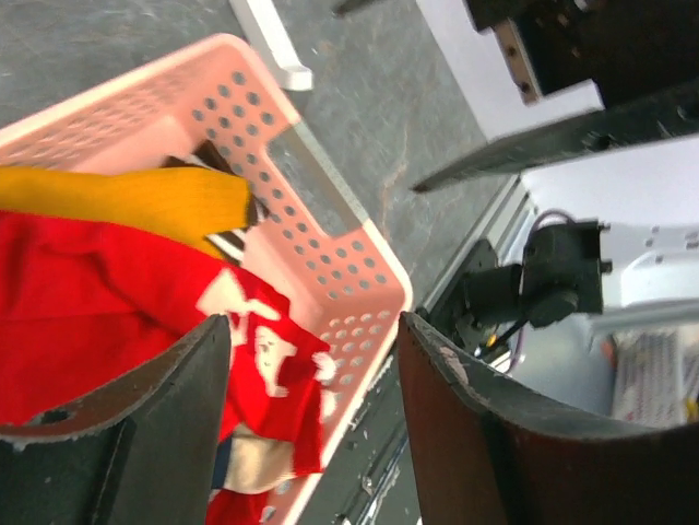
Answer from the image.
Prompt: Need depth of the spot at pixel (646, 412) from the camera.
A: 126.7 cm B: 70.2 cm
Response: B

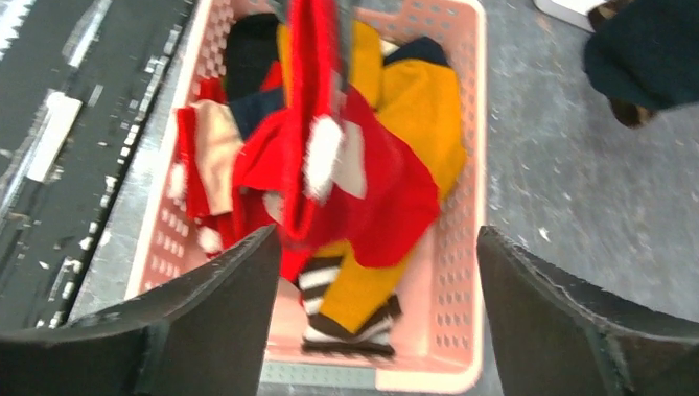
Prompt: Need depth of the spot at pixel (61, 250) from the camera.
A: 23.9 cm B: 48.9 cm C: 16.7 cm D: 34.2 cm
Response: D

